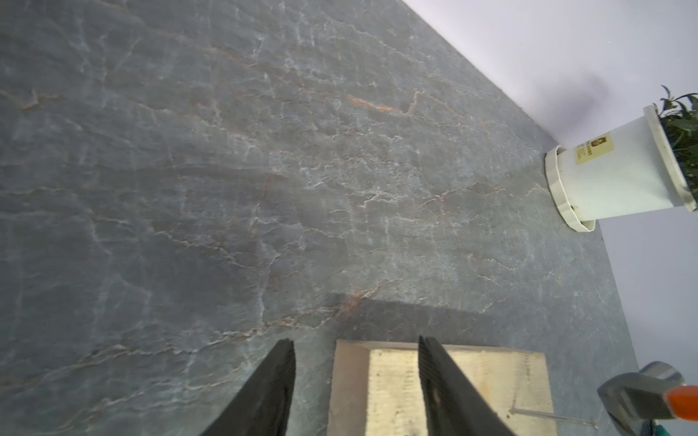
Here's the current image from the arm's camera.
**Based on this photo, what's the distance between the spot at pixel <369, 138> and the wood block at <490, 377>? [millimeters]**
202 mm.

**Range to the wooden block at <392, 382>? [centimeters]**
13.3 cm.

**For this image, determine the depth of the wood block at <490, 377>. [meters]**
0.177 m.

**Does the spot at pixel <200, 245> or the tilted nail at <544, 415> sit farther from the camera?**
The tilted nail at <544, 415>.

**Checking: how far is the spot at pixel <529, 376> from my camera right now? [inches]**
8.0 in.

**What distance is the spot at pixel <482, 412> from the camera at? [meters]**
0.061 m.

